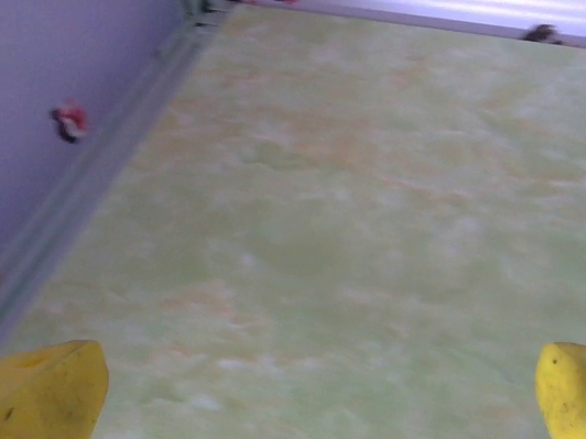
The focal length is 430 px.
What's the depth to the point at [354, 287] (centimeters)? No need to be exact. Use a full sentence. The camera sees the point at [354, 287] at a depth of 29 centimeters.
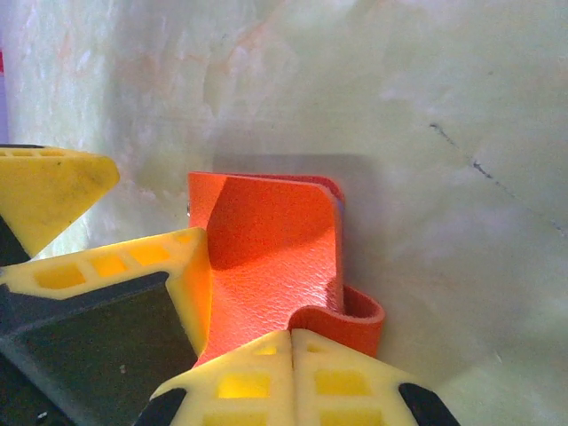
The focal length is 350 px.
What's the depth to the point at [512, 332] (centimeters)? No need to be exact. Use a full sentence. The camera sees the point at [512, 332] at a depth of 7 centimeters.
